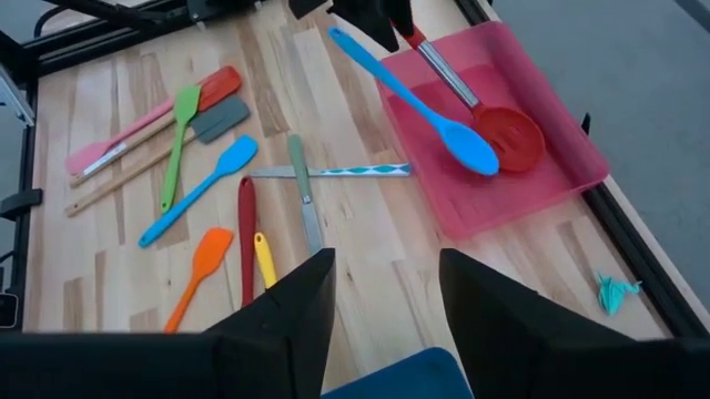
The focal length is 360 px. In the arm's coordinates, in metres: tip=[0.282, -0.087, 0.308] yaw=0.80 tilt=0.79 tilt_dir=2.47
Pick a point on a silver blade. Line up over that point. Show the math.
Silver blade: pixel (312, 227)
Spot straight below the gripper: (395, 336)
Error right in the picture ≈ -0.101 m
Error up in the picture ≈ 0.132 m
Picture right, in the arm's axes = (cos(yaw), sin(yaw)) = (cos(0.80), sin(0.80)) = (0.697, 0.717)
Picture up, in the arm's axes = (-sin(yaw), cos(yaw)) = (-0.717, 0.697)
Move = error right * picture right + error up * picture up = -0.101 * (0.697, 0.717) + 0.132 * (-0.717, 0.697) = (-0.165, 0.020) m
Target = tip + move = (0.282, -0.087) + (-0.165, 0.020) = (0.117, -0.067) m
Distance to move = sqrt((-0.165)^2 + 0.020^2) = 0.166 m
Already lined up (within 0.02 m)? 0.166 >= 0.02, so no
